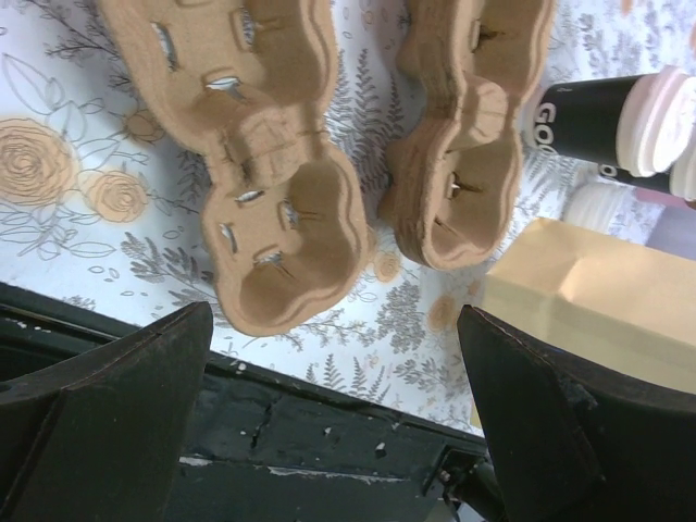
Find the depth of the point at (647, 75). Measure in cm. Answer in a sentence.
In this image, the depth of the point at (647, 75) is roughly 33.3 centimetres.

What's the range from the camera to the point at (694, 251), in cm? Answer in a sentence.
The point at (694, 251) has a depth from the camera of 77.0 centimetres.

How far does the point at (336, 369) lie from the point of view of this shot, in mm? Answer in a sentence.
Seen from the camera, the point at (336, 369) lies at a depth of 362 millimetres.

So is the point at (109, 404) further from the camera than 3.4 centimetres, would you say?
yes

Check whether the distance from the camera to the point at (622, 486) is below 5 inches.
yes

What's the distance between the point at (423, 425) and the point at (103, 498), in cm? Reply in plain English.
Straight-line distance, the point at (423, 425) to the point at (103, 498): 44.8 centimetres.

